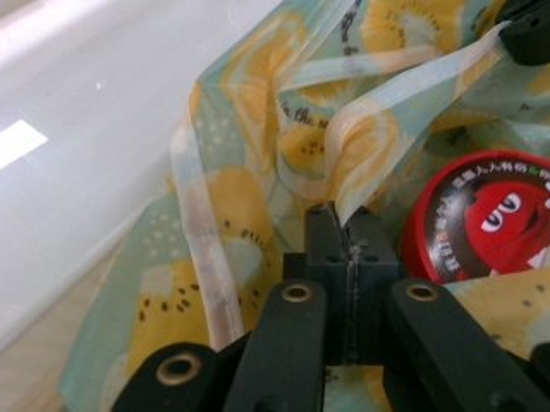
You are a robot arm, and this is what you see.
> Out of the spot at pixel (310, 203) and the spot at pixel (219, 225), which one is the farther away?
spot at pixel (310, 203)
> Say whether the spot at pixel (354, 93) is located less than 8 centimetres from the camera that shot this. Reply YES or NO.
NO
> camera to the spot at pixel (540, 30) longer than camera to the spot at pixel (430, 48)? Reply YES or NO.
NO
